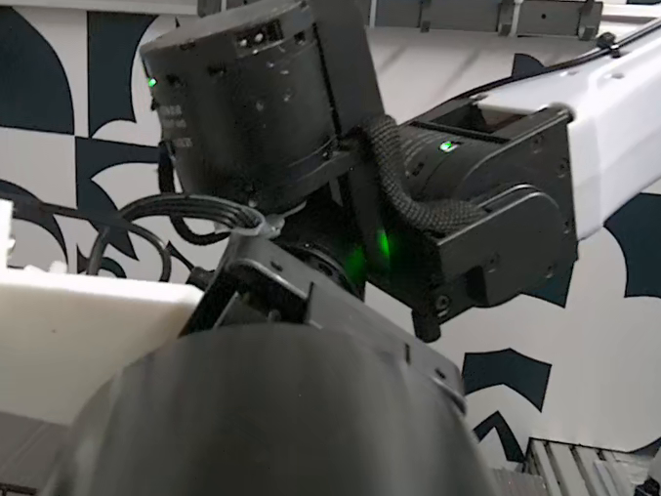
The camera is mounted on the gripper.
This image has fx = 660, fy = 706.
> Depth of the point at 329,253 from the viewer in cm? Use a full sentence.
The distance between the lens and the point at 329,253 is 23.0 cm.
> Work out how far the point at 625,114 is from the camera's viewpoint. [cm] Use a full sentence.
Along the camera's viewing axis, the point at 625,114 is 27.4 cm out.
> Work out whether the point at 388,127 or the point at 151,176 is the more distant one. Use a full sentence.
Of the point at 388,127 and the point at 151,176, the one farther from the camera is the point at 151,176.
